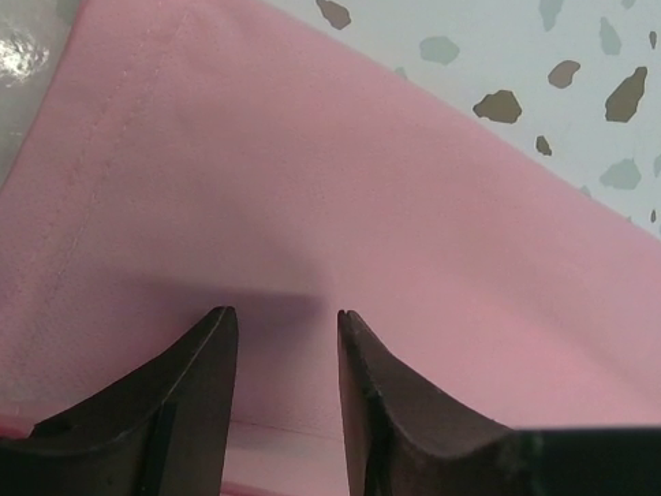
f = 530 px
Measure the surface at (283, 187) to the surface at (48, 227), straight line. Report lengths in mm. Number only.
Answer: 62
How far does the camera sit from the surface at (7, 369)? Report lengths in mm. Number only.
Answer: 132
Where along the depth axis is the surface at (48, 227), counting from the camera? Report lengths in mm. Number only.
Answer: 129
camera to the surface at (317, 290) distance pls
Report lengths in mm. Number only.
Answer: 163
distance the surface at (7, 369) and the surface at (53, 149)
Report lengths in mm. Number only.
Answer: 57
